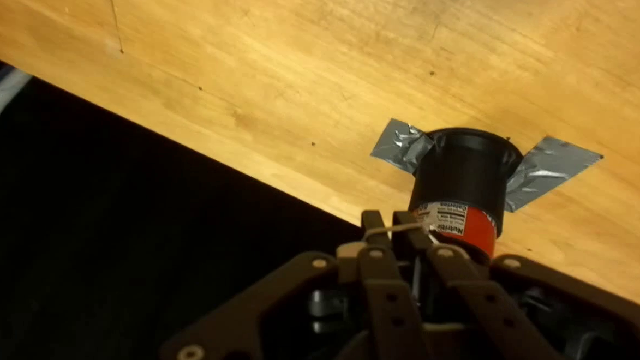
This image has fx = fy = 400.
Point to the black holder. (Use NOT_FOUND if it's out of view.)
(x=462, y=172)
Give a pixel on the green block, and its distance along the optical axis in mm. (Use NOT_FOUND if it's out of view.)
NOT_FOUND
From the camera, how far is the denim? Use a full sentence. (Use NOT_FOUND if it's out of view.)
NOT_FOUND
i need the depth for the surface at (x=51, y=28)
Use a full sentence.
The distance between the lens and the surface at (x=51, y=28) is 416 mm.
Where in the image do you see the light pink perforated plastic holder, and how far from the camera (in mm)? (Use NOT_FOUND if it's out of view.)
NOT_FOUND
